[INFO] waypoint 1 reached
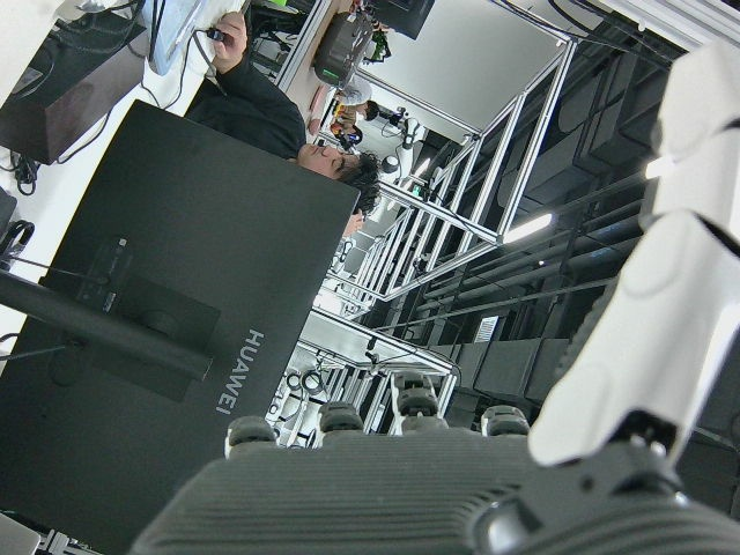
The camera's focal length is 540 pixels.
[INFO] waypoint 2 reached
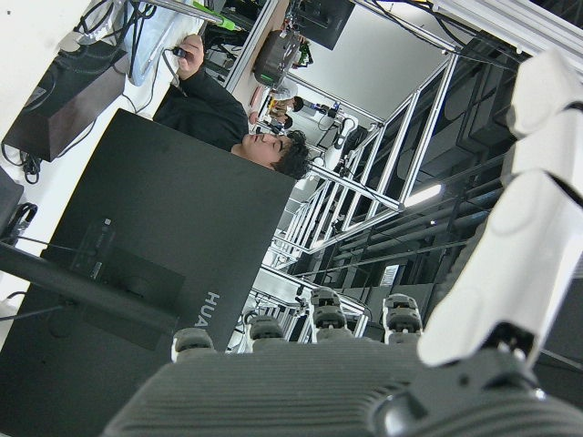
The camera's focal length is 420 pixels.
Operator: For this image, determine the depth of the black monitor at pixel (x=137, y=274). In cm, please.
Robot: 64.9 cm.
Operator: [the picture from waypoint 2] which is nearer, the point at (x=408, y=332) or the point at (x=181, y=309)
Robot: The point at (x=408, y=332).
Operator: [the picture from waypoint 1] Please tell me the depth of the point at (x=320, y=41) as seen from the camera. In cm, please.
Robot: 259.6 cm.
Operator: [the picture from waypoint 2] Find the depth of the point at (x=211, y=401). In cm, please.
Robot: 8.6 cm.
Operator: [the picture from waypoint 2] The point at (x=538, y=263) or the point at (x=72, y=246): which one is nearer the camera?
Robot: The point at (x=538, y=263).
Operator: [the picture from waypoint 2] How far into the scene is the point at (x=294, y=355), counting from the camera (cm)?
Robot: 10.3 cm.
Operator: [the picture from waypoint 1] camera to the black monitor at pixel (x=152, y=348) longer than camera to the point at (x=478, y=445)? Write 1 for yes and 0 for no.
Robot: 1
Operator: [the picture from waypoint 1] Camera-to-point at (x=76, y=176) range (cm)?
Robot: 84.0 cm.
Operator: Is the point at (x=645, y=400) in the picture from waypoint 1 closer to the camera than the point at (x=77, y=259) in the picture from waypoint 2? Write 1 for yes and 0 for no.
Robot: 1
